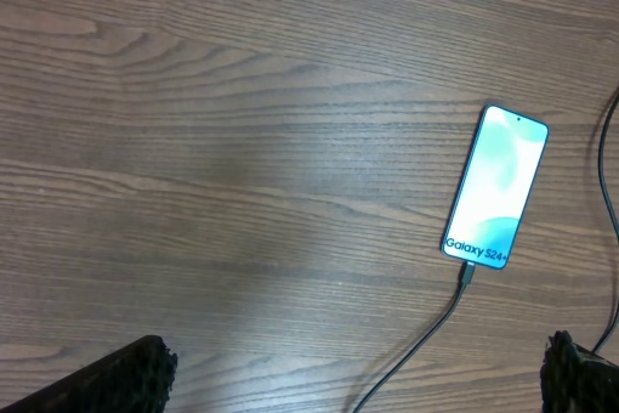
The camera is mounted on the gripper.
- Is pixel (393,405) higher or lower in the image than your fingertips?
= lower
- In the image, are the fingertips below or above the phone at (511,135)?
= below
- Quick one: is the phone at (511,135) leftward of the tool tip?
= no
